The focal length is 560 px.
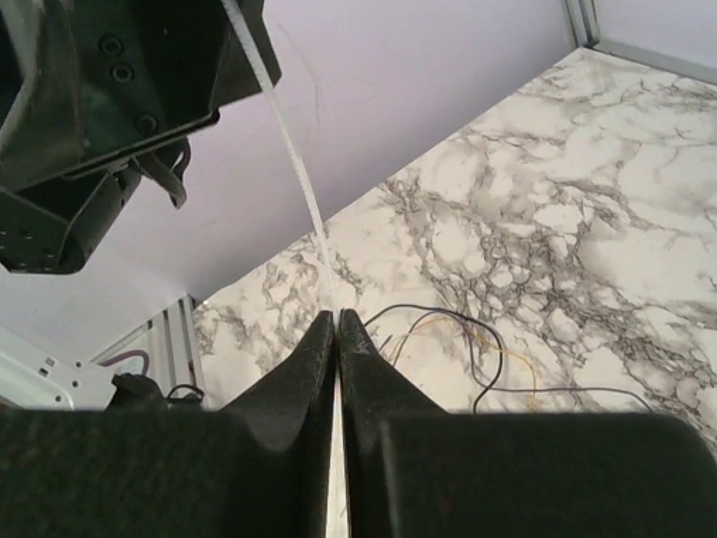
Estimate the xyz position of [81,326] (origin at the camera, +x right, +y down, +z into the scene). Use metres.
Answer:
(-0.417, 0.087, 0.823)

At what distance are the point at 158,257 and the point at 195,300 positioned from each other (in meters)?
0.10

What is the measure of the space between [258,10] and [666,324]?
0.47 m

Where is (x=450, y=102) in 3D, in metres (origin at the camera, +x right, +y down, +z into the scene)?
(0.139, -0.250, 0.830)

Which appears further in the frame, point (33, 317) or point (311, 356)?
point (33, 317)

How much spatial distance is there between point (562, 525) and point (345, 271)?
0.69m

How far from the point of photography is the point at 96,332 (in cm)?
83.7

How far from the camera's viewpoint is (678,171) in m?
0.57

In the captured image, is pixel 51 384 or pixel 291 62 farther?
pixel 291 62

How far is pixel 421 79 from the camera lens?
795 millimetres

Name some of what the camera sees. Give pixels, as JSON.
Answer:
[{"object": "zip tie", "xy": [297, 171]}]

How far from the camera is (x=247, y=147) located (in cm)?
75.5

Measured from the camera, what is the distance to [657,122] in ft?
2.08

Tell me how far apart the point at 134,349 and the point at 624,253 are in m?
0.67

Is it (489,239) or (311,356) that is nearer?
(311,356)

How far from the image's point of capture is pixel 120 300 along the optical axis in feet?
2.69

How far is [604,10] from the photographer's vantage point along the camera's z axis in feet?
2.55

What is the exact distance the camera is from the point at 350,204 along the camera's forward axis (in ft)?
2.85
